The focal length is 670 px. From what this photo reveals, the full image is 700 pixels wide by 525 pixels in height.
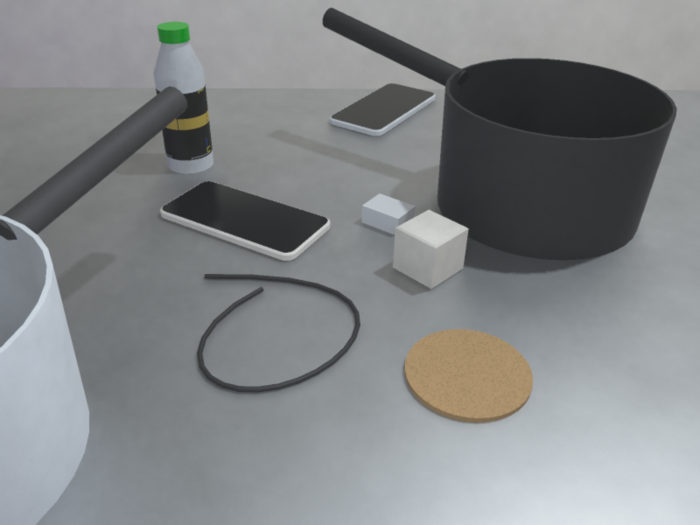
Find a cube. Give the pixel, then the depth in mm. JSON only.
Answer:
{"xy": [430, 248], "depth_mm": 530}

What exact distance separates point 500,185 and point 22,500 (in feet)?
1.356

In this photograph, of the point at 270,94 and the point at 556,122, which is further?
the point at 270,94

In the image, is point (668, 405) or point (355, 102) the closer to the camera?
point (668, 405)

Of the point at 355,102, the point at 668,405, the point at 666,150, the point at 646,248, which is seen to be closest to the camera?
the point at 668,405

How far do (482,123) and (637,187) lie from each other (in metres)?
0.143

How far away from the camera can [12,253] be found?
0.422m

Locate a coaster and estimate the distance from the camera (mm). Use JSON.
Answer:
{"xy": [468, 375], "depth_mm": 462}

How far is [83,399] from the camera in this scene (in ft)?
1.363

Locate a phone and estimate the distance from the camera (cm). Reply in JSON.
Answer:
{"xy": [382, 109], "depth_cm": 84.5}

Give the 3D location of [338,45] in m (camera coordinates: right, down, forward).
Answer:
(-0.020, -0.366, 1.133)

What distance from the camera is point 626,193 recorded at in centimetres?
56.2

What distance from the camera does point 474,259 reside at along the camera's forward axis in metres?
0.587

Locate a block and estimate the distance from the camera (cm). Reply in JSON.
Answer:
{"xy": [387, 213], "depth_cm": 61.4}

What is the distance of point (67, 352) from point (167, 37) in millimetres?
371

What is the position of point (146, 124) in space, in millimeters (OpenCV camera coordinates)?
(-147, -100, 487)

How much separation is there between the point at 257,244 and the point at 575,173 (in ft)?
0.889

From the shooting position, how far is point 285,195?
675 mm

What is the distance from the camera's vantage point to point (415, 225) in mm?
551

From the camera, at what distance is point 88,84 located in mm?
1156

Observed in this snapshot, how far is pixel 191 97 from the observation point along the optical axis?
26.31 inches
